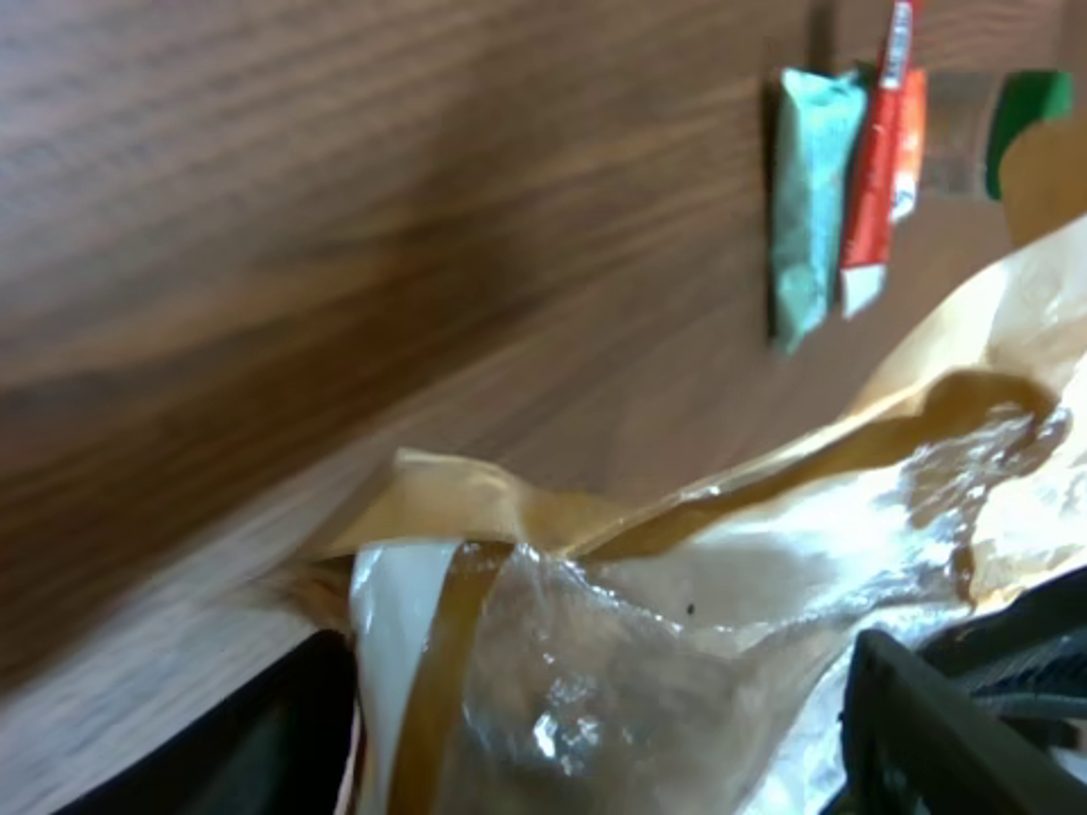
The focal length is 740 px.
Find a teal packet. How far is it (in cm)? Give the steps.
Location: (825, 103)
Edge pixels: (800, 339), (825, 78)
Apparent size = sqrt((825 - 800)^2 + (339 - 78)^2) = 262 px
Physical size ≈ 11.5 cm
Distance from the camera = focal length * physical size / apparent size = 740 * 11.5 / 262 = 32.5 cm
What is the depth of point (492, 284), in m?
0.212
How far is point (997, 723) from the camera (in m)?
0.069
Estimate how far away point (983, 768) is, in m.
0.061
